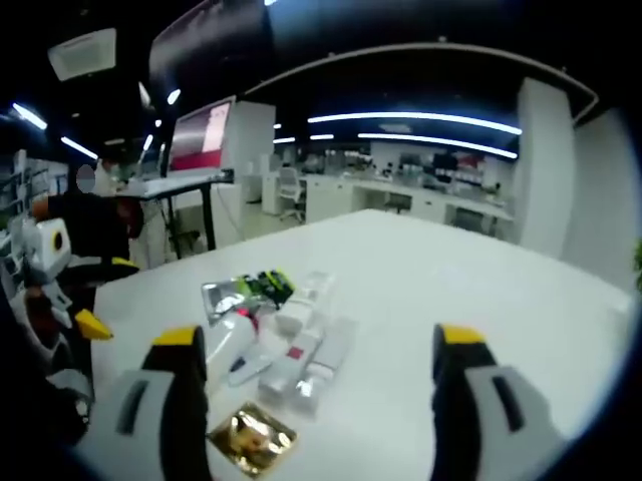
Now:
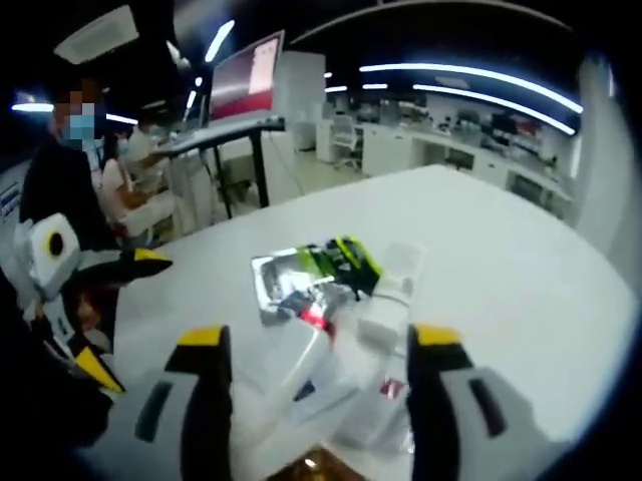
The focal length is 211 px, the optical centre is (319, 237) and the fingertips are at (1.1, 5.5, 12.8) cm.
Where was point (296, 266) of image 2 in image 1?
[234, 289]
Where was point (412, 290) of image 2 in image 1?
[317, 297]
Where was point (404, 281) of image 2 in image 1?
[310, 292]
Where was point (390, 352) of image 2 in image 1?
[296, 334]
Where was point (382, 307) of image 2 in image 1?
[292, 308]
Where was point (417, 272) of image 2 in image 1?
[325, 287]
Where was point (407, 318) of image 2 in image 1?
[312, 313]
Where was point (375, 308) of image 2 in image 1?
[287, 308]
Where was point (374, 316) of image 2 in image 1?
[285, 312]
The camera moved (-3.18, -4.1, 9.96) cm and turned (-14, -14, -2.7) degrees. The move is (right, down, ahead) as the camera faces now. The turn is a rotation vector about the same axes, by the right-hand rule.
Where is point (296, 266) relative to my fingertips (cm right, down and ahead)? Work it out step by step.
In image 1: (234, 289)
Lens distortion: too large to triangulate
Estimated depth ≈ 27.7 cm
Right of the camera = (x - centre x) · depth / focal length = (296 - 319) · 27.7 / 211 = -3.0 cm
Down from the camera = (y - centre y) · depth / focal length = (266 - 237) · 27.7 / 211 = 3.8 cm
From the fingertips = (right, down, depth) - fingertips = (-3.0, 3.8, 27.7) - (1.1, 5.5, 12.8) = (-4.1, -1.7, 14.9) cm
Would the fingertips close on that exact spot? no
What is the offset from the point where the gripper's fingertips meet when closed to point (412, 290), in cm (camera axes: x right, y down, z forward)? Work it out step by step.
In image 1: (317, 297)
Lens distortion: too large to triangulate
Estimated depth ≈ 20.3 cm
Right of the camera ≈ 9.9 cm
Down from the camera ≈ 5.6 cm
From the fingertips = (right, down, depth) - fingertips = (9.9, 5.6, 20.3) - (1.1, 5.5, 12.8) = (8.8, 0.1, 7.5) cm
Would the fingertips close on that exact spot? no
